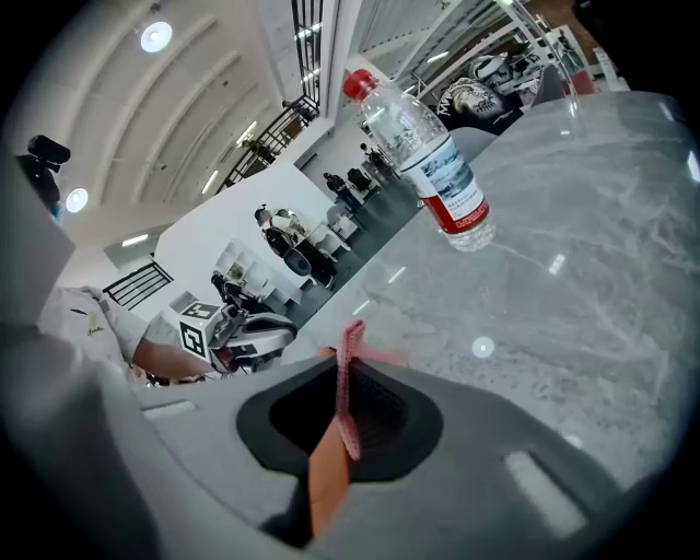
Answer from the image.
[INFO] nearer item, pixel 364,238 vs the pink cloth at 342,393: the pink cloth at 342,393
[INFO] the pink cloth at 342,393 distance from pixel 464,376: 0.3 ft
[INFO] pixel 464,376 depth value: 0.3 ft
